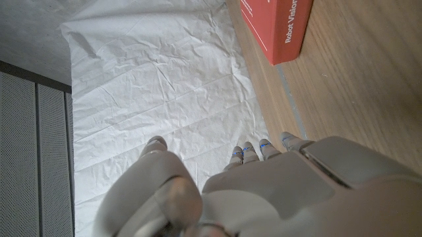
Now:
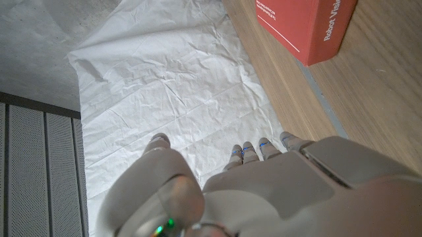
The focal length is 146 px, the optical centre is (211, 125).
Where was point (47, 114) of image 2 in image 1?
[39, 85]
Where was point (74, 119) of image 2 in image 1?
[66, 92]
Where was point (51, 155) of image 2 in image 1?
[42, 126]
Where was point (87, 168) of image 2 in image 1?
[75, 142]
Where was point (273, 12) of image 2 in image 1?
[251, 9]
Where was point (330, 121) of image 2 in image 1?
[295, 118]
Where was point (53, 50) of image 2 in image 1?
[46, 19]
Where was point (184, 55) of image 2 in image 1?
[179, 40]
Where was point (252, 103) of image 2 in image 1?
[240, 96]
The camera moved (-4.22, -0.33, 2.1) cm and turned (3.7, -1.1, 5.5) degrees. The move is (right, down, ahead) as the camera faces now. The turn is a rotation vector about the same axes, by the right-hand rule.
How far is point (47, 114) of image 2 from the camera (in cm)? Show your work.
In image 1: (39, 85)
Lens distortion: small
With the camera's turn undone = (39, 85) rotated by (-3.7, 1.1, -5.5) degrees = (45, 112)
Disparity in x = 45 − 47 = -2 px, too small to triangulate
Depth ≈ 123.2 cm
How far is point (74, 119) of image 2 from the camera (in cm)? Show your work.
In image 1: (66, 92)
Lens distortion: small
With the camera's turn undone = (66, 92) rotated by (-3.7, 1.1, -5.5) degrees = (71, 116)
Disparity in x = 71 − 74 = -3 px, too small to triangulate
Depth ≈ 139.8 cm
